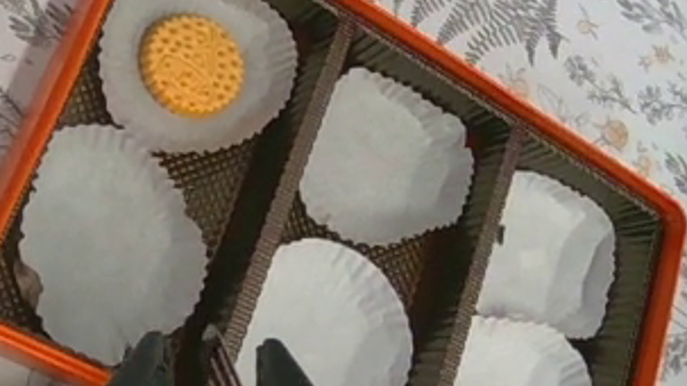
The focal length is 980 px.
1. if the fingers only open to 10 centimeters, is the yellow cookie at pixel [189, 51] narrow enough for them?
yep
2. As the frame is displayed, does the yellow cookie sit down or up from the tray at pixel [236, 182]?
up
3. Which way must the tray at pixel [236, 182] move to be centred horizontally in the photo, right or left?
right
